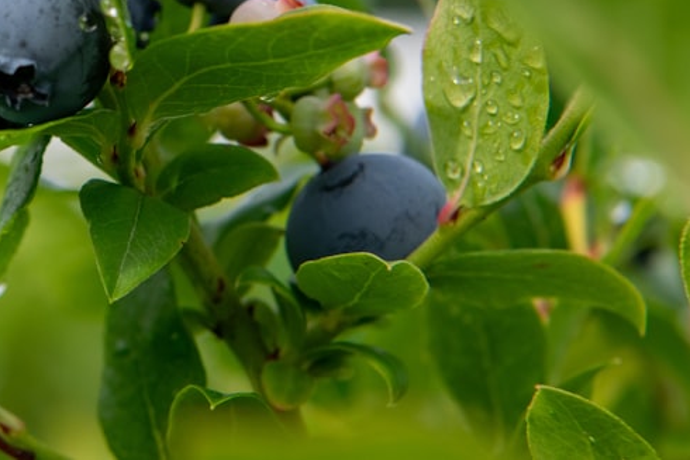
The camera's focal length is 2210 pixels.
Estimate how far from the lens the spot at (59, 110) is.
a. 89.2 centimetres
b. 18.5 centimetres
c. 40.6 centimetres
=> b
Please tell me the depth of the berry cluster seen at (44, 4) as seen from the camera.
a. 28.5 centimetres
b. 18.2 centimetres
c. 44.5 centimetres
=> b
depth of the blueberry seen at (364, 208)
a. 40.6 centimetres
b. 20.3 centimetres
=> b
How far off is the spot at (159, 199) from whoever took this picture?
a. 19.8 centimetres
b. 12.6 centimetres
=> a
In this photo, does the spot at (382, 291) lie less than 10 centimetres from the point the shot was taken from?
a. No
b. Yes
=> a
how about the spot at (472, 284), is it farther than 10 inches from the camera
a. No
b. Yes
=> a
